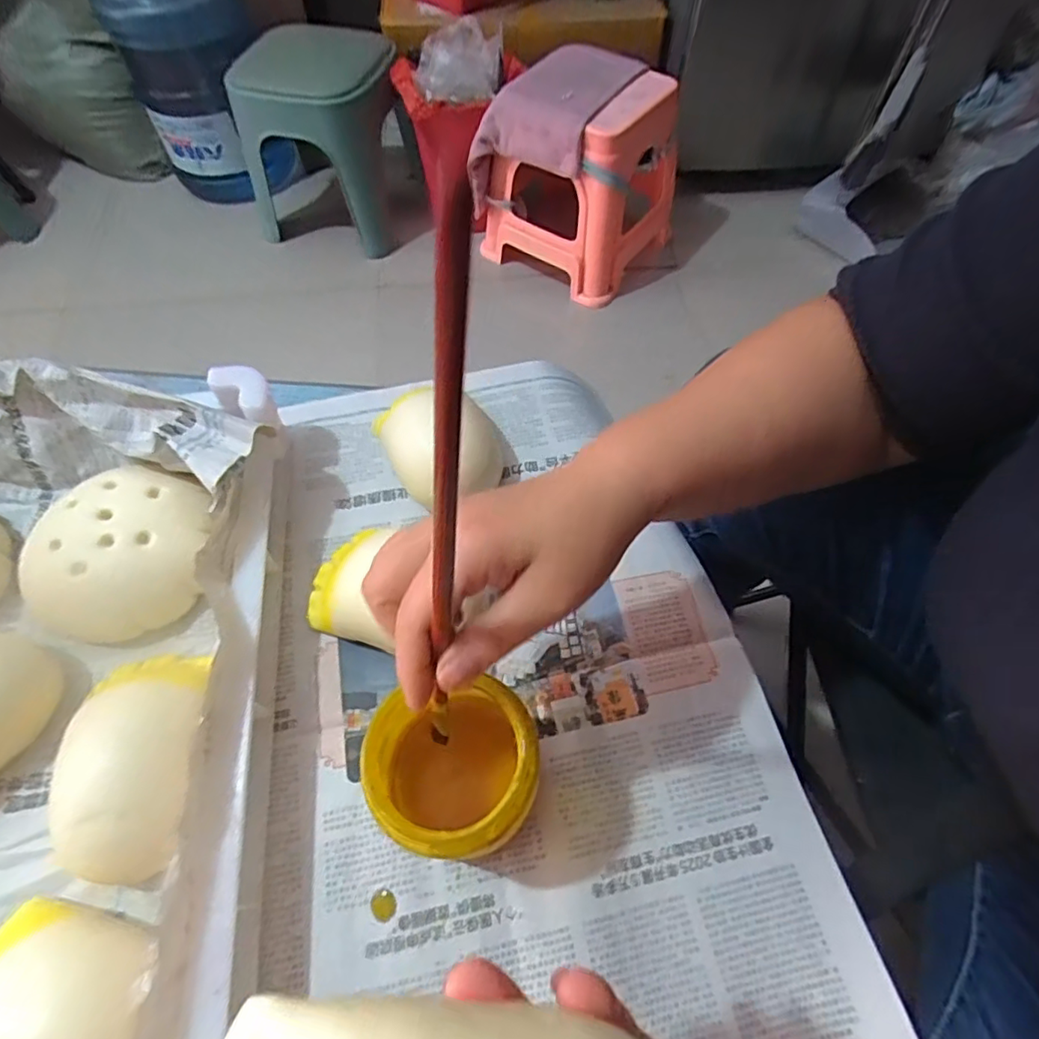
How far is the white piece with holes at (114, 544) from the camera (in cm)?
39.6
